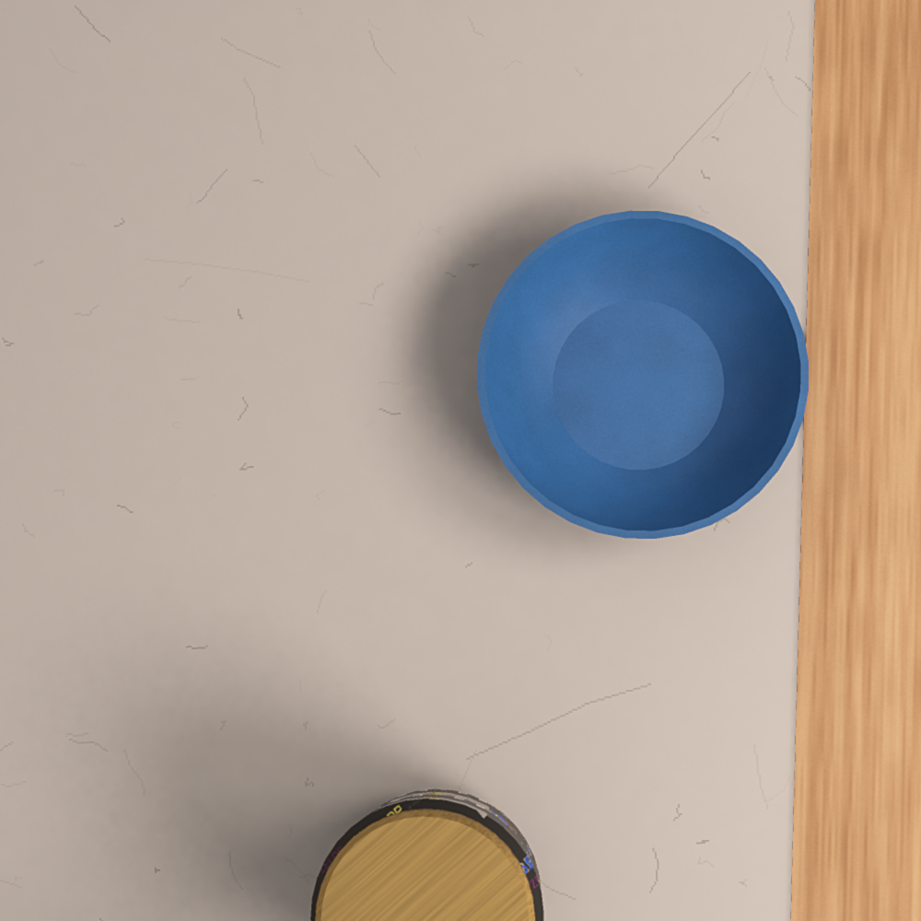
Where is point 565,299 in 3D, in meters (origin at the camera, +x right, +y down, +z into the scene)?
(0.041, -0.062, 0.899)

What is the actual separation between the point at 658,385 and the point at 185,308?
188 mm

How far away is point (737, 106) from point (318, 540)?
23.7 cm

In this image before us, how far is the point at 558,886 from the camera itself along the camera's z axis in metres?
0.887

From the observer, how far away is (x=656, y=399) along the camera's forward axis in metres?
0.902

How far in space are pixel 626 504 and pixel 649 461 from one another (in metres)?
0.023

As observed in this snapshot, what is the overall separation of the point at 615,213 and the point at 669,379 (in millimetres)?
70

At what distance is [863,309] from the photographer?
2.974 feet

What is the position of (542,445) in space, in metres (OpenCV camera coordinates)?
(0.032, -0.006, 0.892)

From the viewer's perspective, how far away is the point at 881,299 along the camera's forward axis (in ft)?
2.975

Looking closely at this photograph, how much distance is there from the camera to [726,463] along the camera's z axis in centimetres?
88.8

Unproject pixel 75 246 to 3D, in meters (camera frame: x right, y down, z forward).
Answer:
(-0.152, -0.084, 0.918)

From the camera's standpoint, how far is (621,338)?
904mm

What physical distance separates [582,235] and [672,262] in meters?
0.039

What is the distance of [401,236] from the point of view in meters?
0.915

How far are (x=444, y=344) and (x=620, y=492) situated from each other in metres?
0.091

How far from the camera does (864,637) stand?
2.930 feet

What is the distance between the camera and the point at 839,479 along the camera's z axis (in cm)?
90.0
